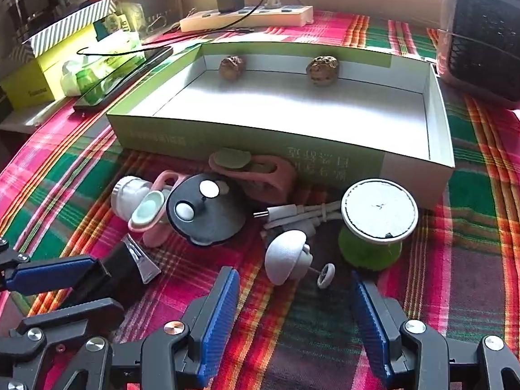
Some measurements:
Hey, how would you shift the small fan at [494, 40] so it ends up where the green spool at [377, 226] is? Use the camera's left/right, up/down and forward/back. Report lengths in mm. Use signs: + is right and down and forward.
Answer:
-157, 163, -66
Toward which side of the frame must the small fan be moved to get to the box at [248, 136]? Say left or right.
Answer:
left
Which way across the photo must the green spool be dragged so that it reaches the grey ball? Answer right or left.
Answer:
left
Judging by depth from the camera, is the small fan closer or farther than the grey ball?
Answer:
farther
The direction from the box at [248, 136] to the green spool in the image: down or up?
Answer:
down
The small fan won't move. To reach it, does the grey ball go up or down in the image?
Answer:
up
